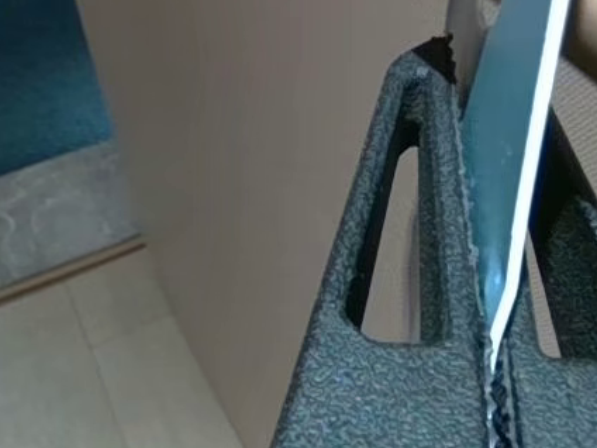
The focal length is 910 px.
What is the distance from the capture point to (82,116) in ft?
5.227

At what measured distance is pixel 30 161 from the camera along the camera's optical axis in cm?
152.5

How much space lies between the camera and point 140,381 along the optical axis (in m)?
1.236

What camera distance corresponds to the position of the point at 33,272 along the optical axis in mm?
1365

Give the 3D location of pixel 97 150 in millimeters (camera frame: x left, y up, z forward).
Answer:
(327, 125, 1516)

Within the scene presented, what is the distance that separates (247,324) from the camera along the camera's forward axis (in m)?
0.784

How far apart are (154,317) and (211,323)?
0.340 meters

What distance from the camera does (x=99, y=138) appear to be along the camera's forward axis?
1548 mm

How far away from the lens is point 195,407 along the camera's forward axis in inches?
47.07

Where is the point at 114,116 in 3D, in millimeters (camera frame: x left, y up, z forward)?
(208, 125, 1046)

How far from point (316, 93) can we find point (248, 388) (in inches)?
22.30

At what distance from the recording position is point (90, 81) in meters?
1.639

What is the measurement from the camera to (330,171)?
412mm

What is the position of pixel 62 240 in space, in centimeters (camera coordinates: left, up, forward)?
(35.0, -2.0, 140.1)

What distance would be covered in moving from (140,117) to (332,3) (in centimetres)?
57.0
